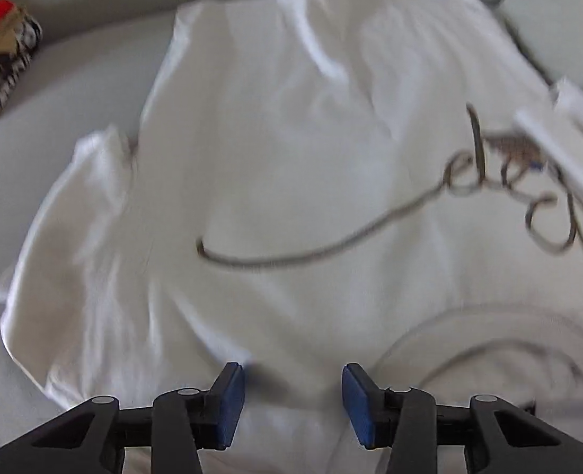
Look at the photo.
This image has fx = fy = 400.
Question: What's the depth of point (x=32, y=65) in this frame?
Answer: 46.2 cm

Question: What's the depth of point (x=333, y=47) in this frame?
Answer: 36.3 cm

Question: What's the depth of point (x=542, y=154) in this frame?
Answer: 25.7 cm

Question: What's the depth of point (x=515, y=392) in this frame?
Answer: 14.7 cm

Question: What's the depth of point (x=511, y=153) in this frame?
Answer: 25.6 cm

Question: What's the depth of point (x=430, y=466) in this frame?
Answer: 6.2 cm

